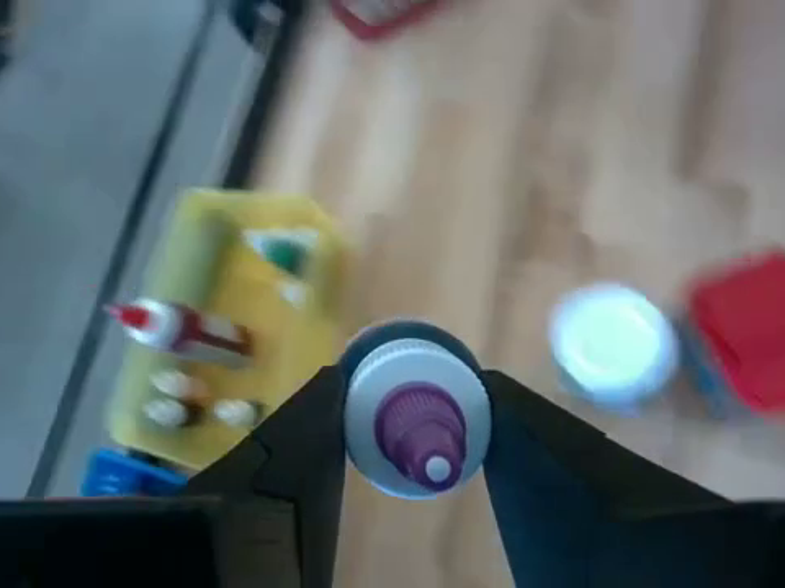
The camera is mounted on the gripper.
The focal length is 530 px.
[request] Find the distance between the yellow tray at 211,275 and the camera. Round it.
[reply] 44 centimeters
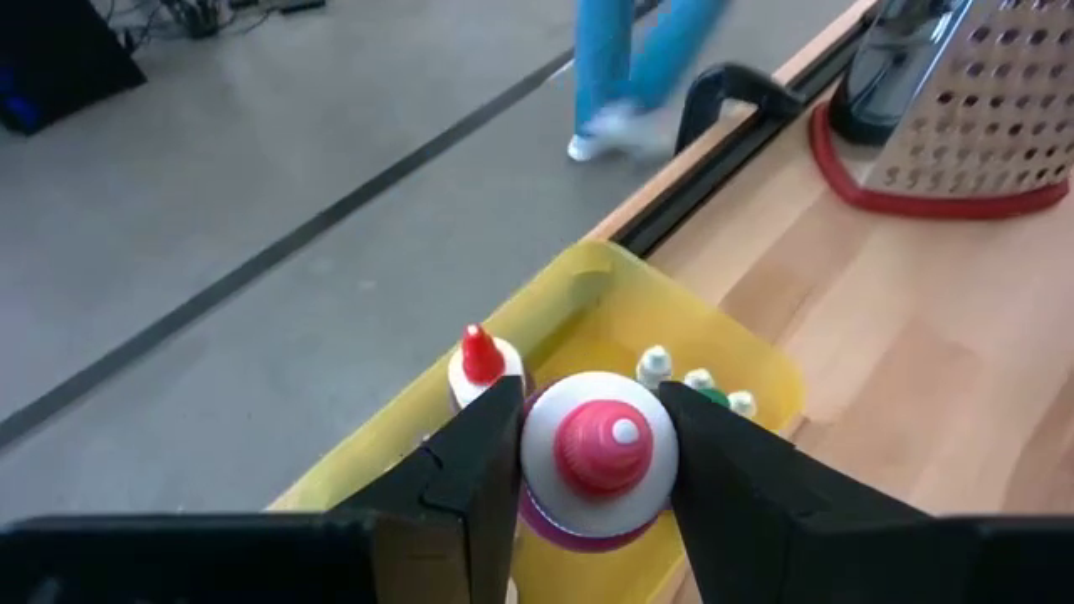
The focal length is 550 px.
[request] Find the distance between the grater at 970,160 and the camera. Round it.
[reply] 32 centimeters
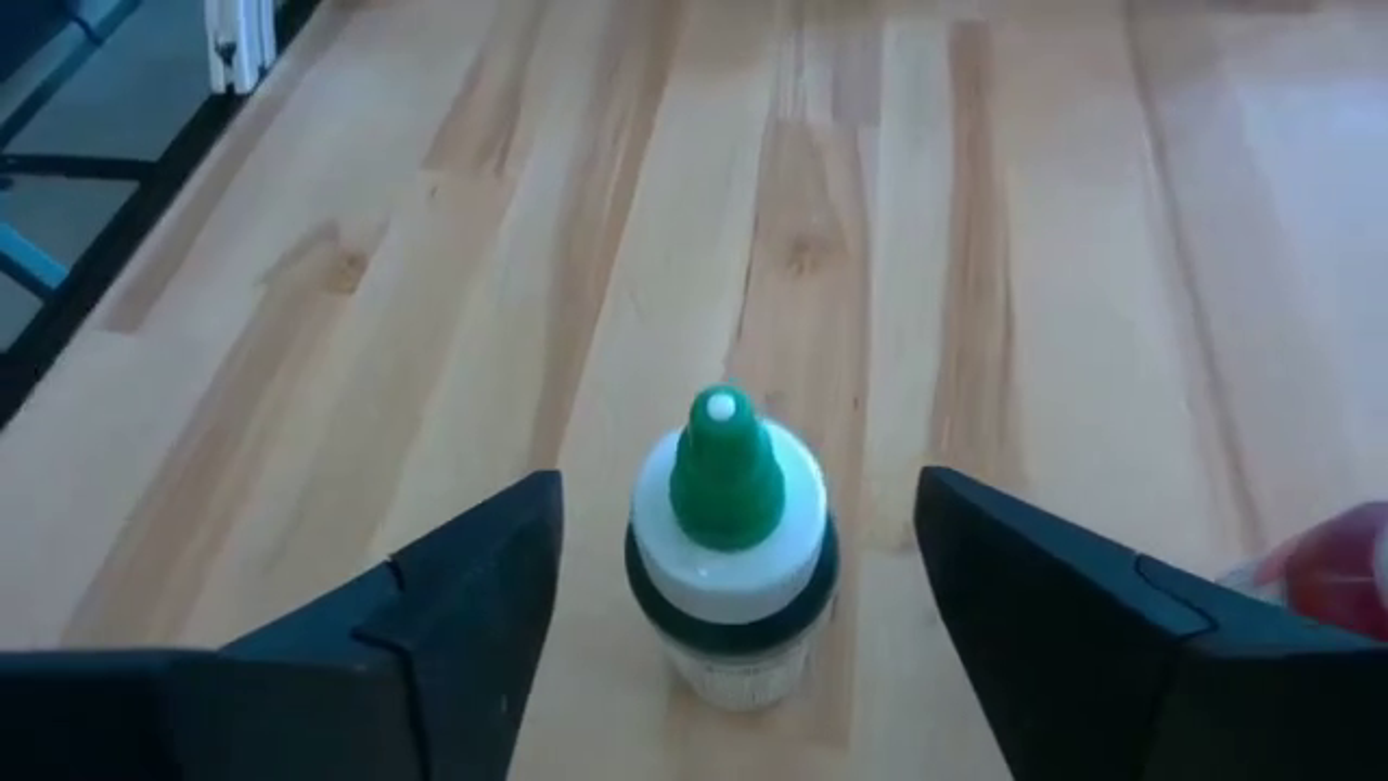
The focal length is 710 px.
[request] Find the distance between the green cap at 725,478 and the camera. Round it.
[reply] 8 centimeters
